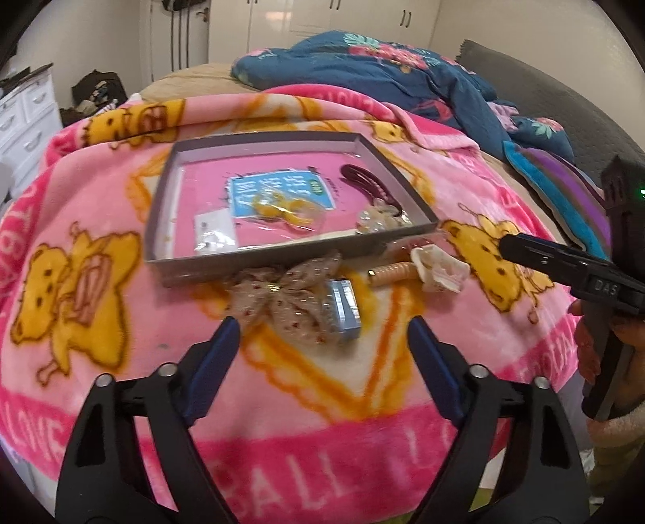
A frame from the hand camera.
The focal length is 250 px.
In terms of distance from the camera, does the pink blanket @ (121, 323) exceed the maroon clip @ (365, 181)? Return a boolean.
False

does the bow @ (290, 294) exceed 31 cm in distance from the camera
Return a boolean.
False

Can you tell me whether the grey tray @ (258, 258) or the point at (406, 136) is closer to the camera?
grey tray @ (258, 258)

